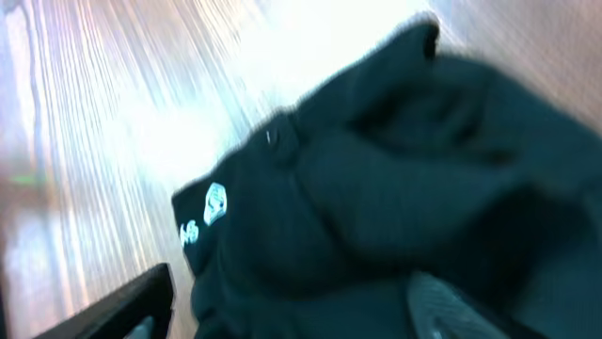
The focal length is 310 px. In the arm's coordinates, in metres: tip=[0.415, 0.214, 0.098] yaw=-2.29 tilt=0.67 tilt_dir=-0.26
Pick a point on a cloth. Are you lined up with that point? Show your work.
Cloth: pixel (423, 172)
Going straight down, the gripper lands at: (342, 256)
Error right in the picture ≈ 0.043 m
Error up in the picture ≈ 0.043 m
Picture right, in the arm's axes = (cos(yaw), sin(yaw)) = (cos(-2.29), sin(-2.29)) = (-0.659, -0.752)
Picture up, in the arm's axes = (-sin(yaw), cos(yaw)) = (0.752, -0.659)
Move = error right * picture right + error up * picture up = 0.043 * (-0.659, -0.752) + 0.043 * (0.752, -0.659) = (0.004, -0.061) m
Goal = tip + move = (0.415, 0.214) + (0.004, -0.061) = (0.419, 0.153) m
Distance to move = sqrt(0.004^2 + (-0.061)^2) = 0.061 m
Lined up (within 0.02 m)? 0.061 >= 0.02, so no
